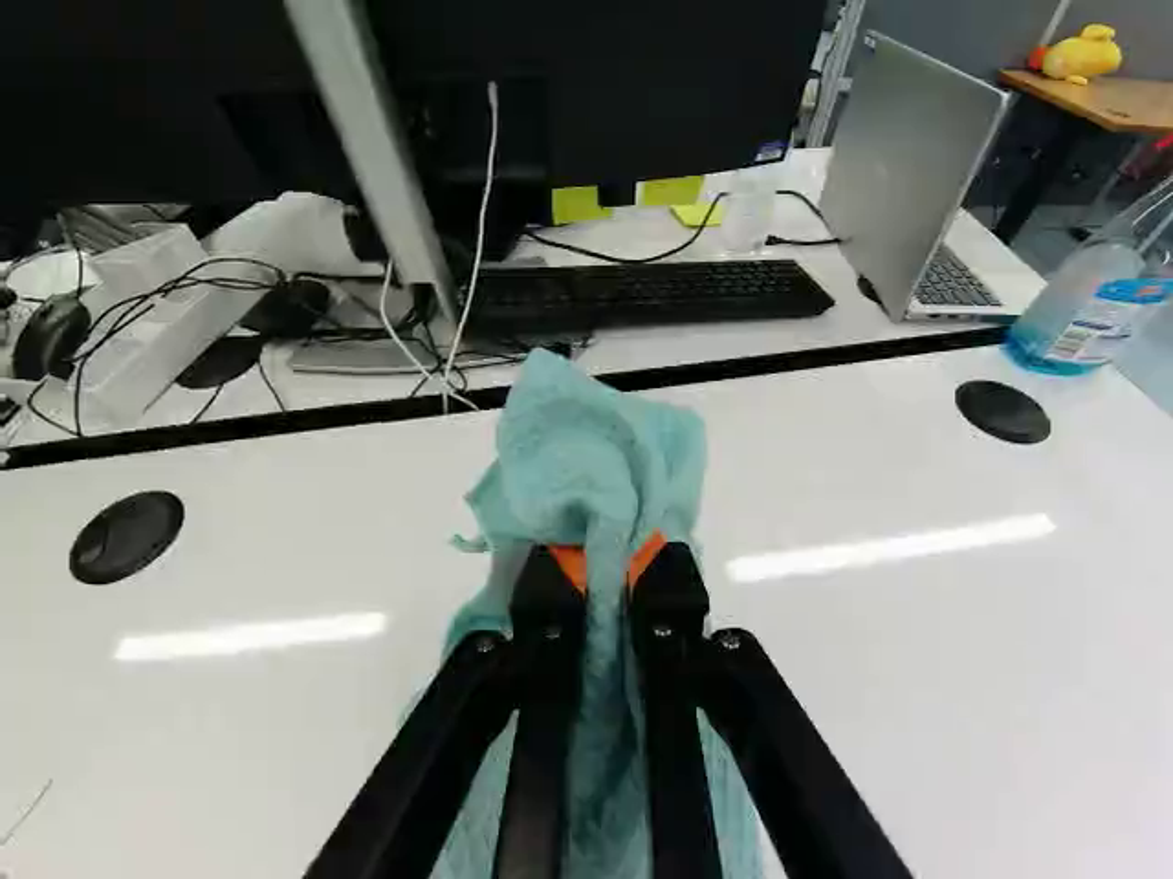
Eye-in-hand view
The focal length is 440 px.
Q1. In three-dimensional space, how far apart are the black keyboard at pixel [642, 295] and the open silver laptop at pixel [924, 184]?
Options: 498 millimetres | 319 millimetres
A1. 319 millimetres

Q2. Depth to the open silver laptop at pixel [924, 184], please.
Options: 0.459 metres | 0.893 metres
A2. 0.459 metres

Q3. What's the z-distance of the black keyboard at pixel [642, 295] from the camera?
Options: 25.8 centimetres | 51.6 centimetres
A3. 51.6 centimetres

